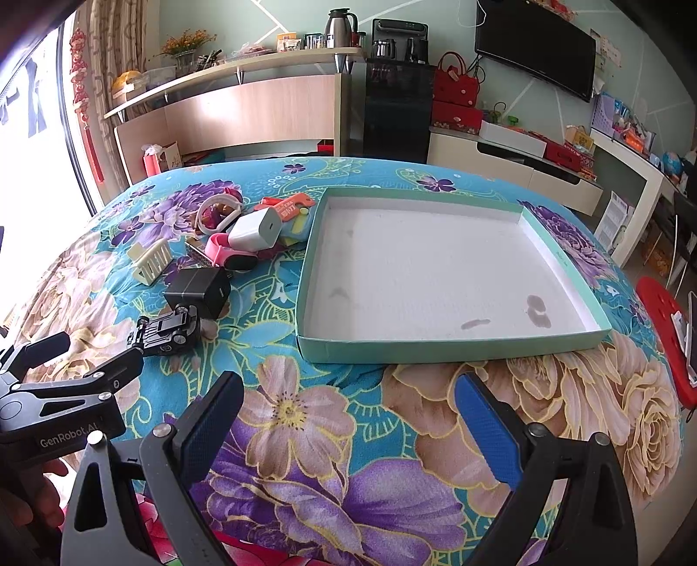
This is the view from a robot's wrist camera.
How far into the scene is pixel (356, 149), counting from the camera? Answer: ~1362 mm
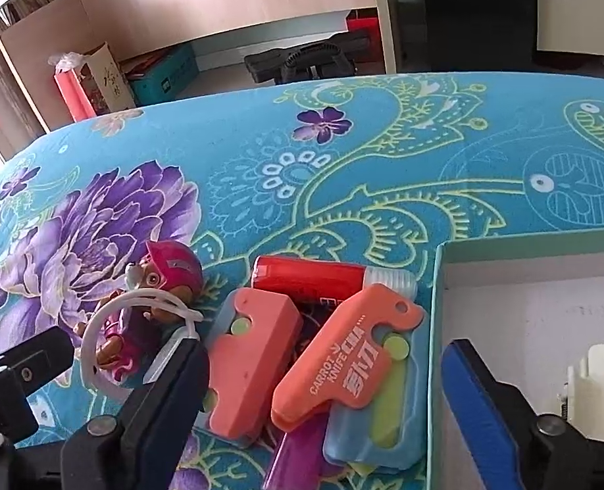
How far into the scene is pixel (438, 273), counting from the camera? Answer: ~152 mm
